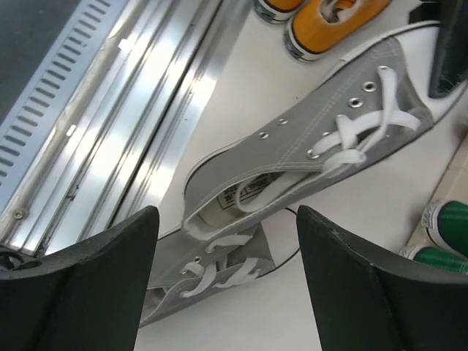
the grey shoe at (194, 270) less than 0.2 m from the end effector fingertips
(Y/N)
Y

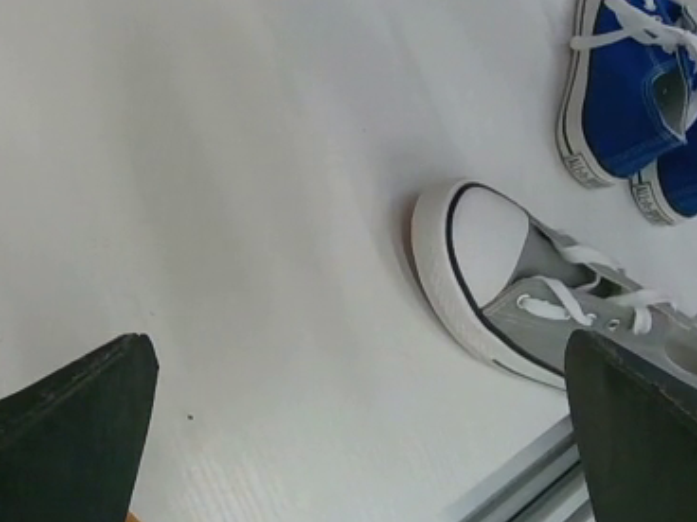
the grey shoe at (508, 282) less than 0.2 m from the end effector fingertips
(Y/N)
N

